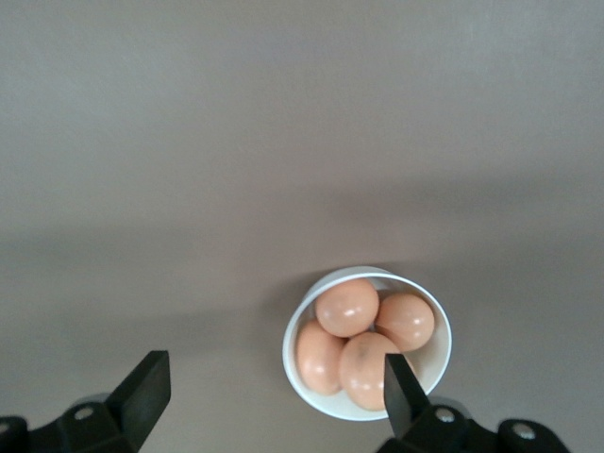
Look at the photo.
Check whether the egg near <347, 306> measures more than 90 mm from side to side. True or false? false
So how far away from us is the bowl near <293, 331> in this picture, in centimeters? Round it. The camera is 27 cm from the bowl near <293, 331>.
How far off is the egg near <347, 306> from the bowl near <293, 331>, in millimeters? 50 mm
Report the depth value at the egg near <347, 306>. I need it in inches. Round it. That's 9 in.
